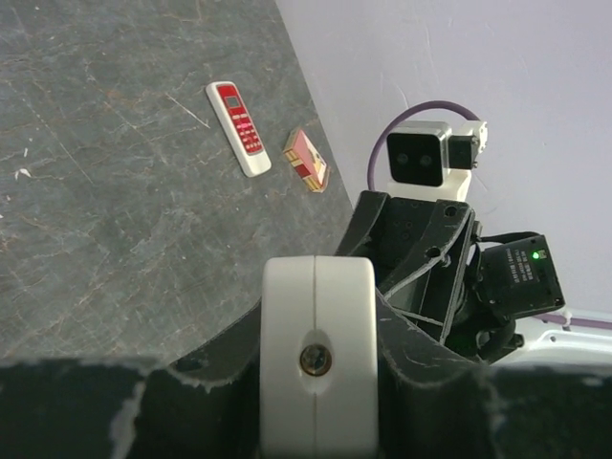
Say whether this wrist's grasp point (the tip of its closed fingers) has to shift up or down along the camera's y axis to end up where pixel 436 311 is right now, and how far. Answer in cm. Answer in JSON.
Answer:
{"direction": "down", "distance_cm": 3.2}

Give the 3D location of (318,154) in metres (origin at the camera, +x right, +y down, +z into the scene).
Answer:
(0.024, -0.133, 0.734)

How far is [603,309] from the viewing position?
27.85 inches

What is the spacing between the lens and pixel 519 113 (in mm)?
701

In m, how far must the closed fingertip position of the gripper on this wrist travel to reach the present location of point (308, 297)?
0.077

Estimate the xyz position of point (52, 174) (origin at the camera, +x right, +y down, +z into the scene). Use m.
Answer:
(-0.210, -0.046, 0.352)

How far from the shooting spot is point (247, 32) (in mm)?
691

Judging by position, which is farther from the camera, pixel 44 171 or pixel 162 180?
pixel 162 180

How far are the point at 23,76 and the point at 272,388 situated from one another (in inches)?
15.61

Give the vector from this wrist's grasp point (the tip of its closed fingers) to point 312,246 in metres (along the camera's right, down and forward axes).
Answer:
(0.005, 0.008, 0.518)

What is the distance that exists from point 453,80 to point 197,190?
0.521 metres

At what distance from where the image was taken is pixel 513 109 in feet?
2.308

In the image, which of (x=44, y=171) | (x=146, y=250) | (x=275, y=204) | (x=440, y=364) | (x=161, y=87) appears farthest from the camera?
(x=275, y=204)

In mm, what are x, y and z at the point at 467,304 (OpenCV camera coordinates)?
(128, 60, 321)

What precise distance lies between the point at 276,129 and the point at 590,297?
24.87 inches

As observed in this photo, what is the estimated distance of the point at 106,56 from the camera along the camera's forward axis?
434mm

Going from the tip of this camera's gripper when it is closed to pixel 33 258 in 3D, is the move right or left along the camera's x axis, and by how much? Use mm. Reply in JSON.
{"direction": "left", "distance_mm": 212}

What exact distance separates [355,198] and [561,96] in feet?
1.354

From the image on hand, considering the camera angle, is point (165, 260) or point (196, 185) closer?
point (165, 260)

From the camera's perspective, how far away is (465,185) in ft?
0.942

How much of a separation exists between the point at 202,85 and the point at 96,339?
0.349 m

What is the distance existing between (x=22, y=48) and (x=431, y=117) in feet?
2.067

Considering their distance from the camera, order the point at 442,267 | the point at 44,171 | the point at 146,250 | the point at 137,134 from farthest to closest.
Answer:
the point at 137,134, the point at 146,250, the point at 44,171, the point at 442,267

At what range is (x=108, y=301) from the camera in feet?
1.178

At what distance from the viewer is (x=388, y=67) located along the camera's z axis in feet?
2.577

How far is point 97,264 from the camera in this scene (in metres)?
0.362

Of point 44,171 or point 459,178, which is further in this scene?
point 44,171
